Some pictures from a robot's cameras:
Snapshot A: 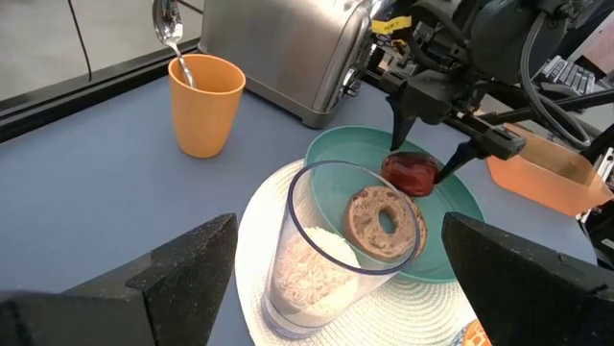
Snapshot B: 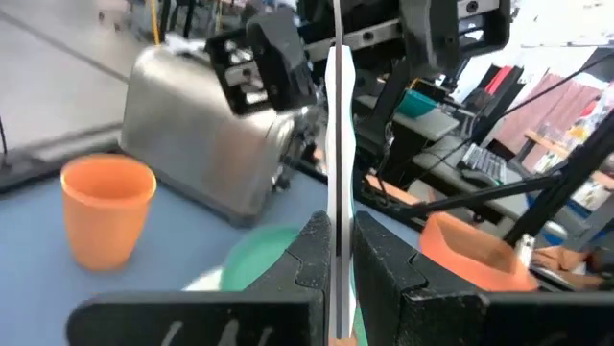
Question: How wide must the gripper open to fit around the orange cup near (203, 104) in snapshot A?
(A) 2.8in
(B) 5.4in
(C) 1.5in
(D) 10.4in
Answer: A

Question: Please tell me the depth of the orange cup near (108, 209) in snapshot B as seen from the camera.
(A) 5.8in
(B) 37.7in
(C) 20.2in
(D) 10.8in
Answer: D

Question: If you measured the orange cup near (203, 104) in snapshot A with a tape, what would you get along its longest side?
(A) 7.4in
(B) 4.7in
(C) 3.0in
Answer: B

